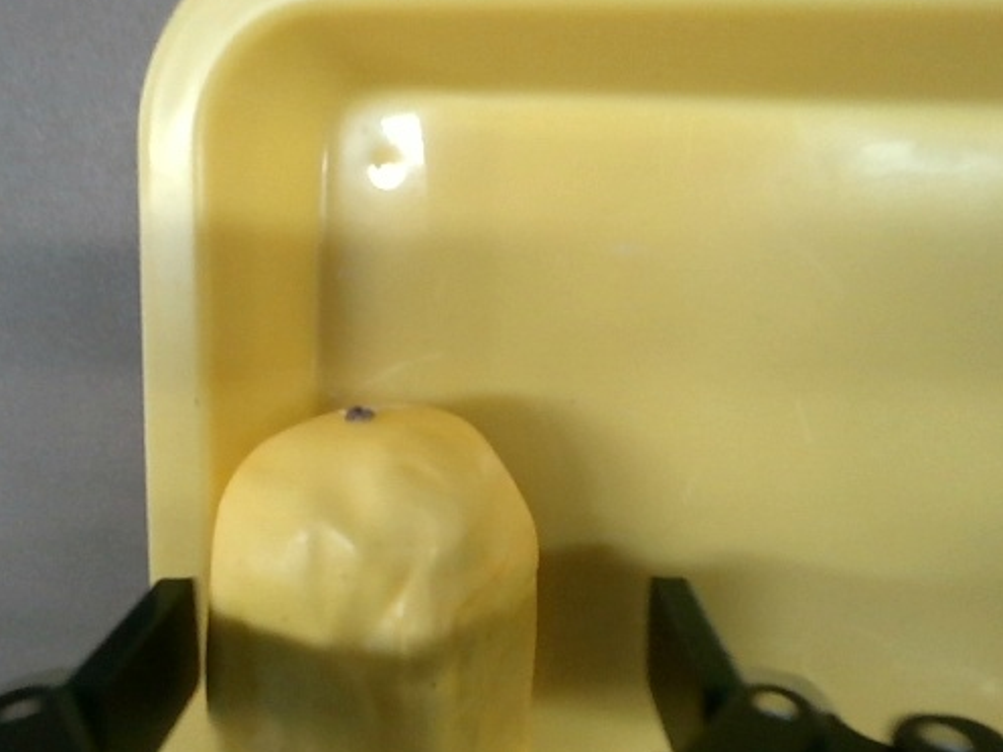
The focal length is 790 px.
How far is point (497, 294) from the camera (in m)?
0.163
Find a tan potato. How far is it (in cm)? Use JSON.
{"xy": [369, 590], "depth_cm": 12.8}
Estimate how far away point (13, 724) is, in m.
0.103
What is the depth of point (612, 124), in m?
0.154
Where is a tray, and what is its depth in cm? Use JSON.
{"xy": [732, 244], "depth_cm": 15.3}
